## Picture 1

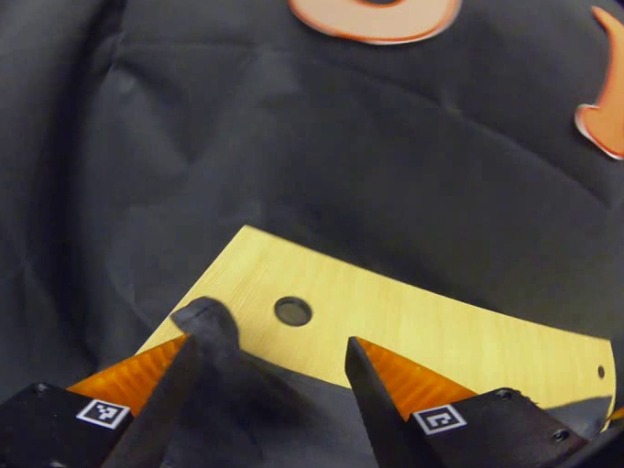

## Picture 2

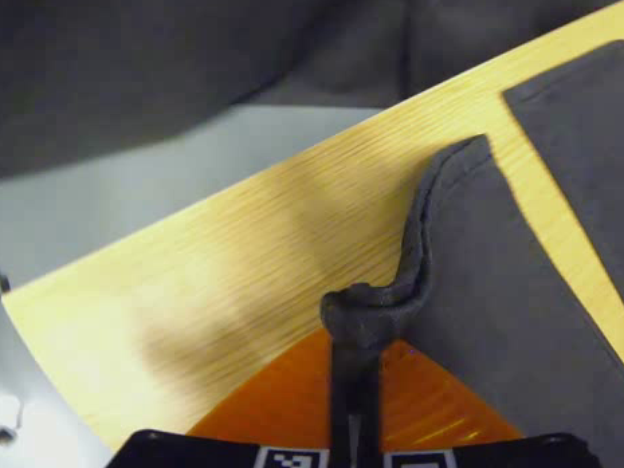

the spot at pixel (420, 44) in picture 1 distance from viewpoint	337 millimeters
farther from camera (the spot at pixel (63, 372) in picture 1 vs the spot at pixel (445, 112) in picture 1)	The spot at pixel (63, 372) in picture 1
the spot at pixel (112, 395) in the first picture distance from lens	74 millimeters
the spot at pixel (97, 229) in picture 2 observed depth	970 millimeters
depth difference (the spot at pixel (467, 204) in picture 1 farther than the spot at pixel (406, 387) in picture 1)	367 millimeters
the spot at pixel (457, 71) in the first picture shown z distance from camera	340 millimeters
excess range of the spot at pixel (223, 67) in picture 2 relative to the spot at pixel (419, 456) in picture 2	687 millimeters
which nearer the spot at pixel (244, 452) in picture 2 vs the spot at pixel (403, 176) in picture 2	The spot at pixel (244, 452) in picture 2
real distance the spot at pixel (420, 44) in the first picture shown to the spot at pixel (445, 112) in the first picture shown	128 millimeters
